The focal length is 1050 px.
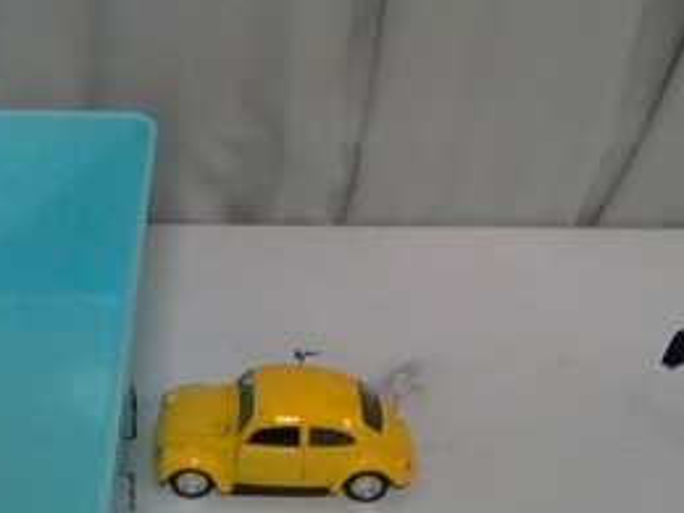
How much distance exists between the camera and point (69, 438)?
44.2 centimetres

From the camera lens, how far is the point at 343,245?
0.58 metres

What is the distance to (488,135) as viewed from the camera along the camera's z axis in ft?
1.84

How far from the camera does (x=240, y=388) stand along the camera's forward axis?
43.8 cm

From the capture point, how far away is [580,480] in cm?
46.6

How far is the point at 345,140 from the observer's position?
553mm

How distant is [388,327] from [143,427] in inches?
5.40

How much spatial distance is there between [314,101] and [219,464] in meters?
0.20

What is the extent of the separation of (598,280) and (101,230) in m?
0.27

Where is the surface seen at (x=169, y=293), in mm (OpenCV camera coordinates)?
(-88, 19, 535)

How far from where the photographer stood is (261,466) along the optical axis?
42.1 centimetres

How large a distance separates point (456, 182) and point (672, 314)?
12.6cm

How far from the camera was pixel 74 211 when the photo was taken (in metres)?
0.49

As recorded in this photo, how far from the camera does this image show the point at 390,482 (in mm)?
433

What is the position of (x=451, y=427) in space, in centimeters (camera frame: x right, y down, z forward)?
(4.6, 7.4, 48.0)

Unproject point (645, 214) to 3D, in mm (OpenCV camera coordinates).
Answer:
(168, -25, 621)

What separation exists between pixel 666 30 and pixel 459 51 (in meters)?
0.10

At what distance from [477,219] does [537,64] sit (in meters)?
0.11
